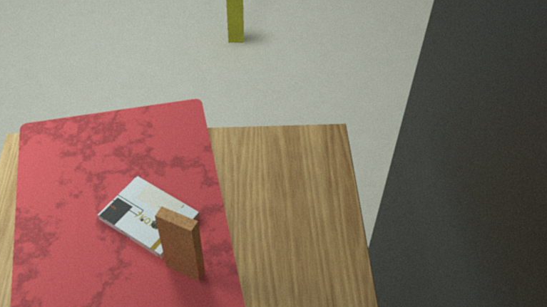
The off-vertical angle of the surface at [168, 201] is 90 deg.
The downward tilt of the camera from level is 50 deg.
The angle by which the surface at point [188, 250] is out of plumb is 0 deg.
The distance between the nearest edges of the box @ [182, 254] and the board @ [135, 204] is 1.4 centimeters.
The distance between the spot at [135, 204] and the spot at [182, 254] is 17.9 centimeters.
